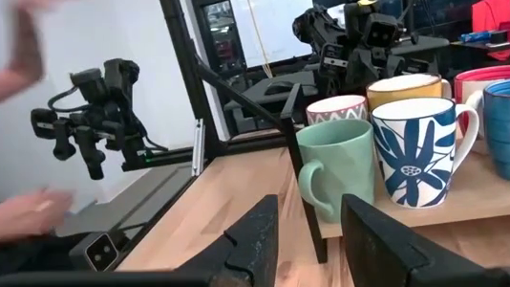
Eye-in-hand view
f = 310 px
Suppose this picture is shown in a mirrored, selfie-style preview. Does the mint mug at (341, 172) appear on the left or right side of the blue-flowered mug at (421, 153)?
=> Right.
A hand reaching in from which edge of the photo is more likely to knock the blue-flowered mug at (421, 153), left or right?
=> Right.
If someone accidentally deleted half the image and the mint mug at (341, 172) vanished, which half went, left or right?
=> Right.
